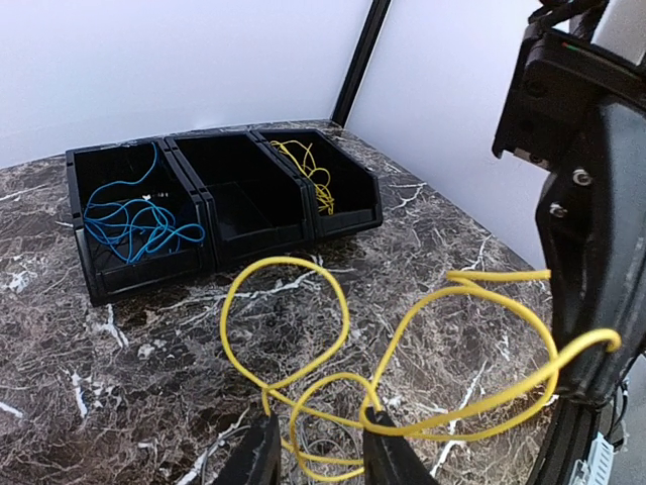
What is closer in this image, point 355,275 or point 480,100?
point 355,275

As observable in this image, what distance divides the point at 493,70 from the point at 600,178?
677mm

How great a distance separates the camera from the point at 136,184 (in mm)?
377

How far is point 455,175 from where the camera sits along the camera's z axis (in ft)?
2.348

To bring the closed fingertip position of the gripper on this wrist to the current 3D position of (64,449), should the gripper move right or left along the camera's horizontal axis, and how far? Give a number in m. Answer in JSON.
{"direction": "left", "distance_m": 0.183}

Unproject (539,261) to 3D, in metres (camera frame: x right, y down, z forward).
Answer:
(0.466, 0.036, 0.613)

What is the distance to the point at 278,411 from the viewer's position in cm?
25.7

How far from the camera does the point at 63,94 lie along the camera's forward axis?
1.289 ft

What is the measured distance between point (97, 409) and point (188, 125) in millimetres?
532

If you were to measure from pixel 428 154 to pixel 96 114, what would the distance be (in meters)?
0.678

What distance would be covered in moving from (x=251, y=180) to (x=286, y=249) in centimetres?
12.6

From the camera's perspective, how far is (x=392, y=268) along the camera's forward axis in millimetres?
442

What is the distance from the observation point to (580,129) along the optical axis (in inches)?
3.23

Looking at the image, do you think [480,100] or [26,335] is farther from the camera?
[480,100]

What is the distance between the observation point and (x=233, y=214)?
42.8 centimetres

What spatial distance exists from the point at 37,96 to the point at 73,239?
0.259 metres

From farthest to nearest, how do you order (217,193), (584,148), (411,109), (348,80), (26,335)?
(348,80)
(411,109)
(217,193)
(26,335)
(584,148)

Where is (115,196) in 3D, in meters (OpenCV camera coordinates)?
(-0.241, -0.057, 0.371)

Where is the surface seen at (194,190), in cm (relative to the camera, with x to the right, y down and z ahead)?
(-11.4, -5.0, 31.2)

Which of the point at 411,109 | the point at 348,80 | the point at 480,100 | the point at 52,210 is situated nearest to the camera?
the point at 52,210

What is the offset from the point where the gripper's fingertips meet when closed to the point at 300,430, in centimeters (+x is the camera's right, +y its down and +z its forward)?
(-1.4, 9.5, 15.6)

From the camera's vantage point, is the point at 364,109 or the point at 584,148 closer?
the point at 584,148

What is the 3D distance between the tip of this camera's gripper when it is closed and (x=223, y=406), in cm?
18.6

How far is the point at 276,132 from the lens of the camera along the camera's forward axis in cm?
46.6

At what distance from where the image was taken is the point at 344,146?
2.345ft

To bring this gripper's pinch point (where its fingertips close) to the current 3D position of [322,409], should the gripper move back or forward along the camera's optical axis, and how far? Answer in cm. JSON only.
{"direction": "forward", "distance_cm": 17.6}

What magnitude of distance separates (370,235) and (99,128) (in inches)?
18.48
